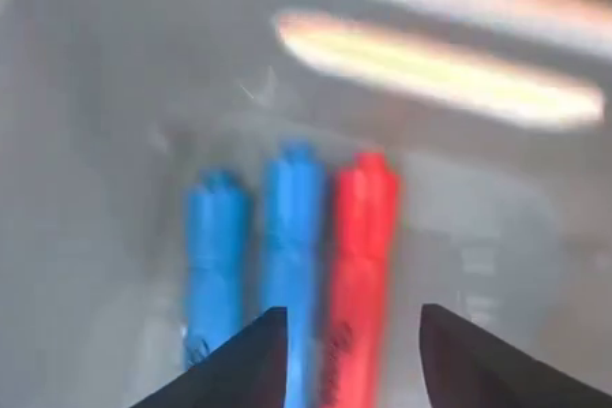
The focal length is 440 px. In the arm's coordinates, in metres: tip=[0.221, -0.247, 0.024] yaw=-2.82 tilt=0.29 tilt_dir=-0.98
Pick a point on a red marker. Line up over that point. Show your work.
Red marker: at (357, 258)
Spot straight below the gripper: (356, 310)
Gap right in the picture ≈ 0.001 m
Gap up in the picture ≈ 0.015 m
Picture right, in the arm's axes = (cos(yaw), sin(yaw)) = (cos(-2.82), sin(-2.82)) = (-0.949, -0.316)
Picture up, in the arm's axes = (-sin(yaw), cos(yaw)) = (0.316, -0.949)
Move = gap right · picture right + gap up · picture up = 0.001 · (-0.949, -0.316) + 0.015 · (0.316, -0.949) = (0.004, -0.015) m
New position = tip + move = (0.221, -0.247) + (0.004, -0.015) = (0.225, -0.262) m
Length of the move = √(0.004² + (-0.015)²) = 0.016 m
Already lined up (within 0.02 m)? 0.016 < 0.02, so yes
